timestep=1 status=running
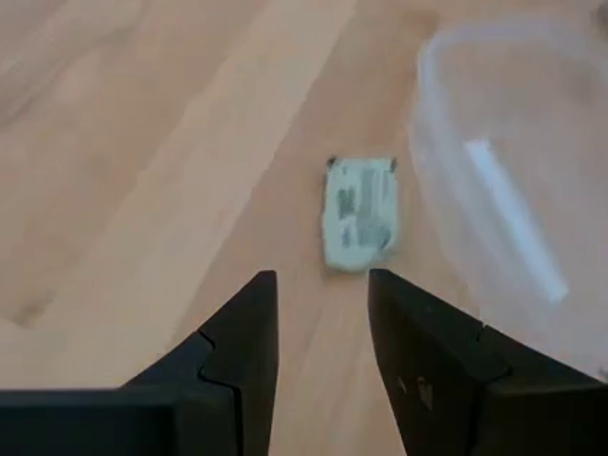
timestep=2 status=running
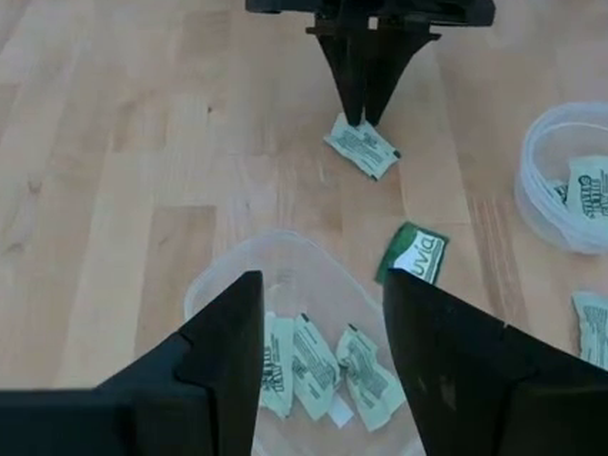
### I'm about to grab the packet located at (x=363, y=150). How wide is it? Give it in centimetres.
~3.3 centimetres

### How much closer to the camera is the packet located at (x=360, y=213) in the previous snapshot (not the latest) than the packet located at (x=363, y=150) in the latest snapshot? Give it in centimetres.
16.0 centimetres

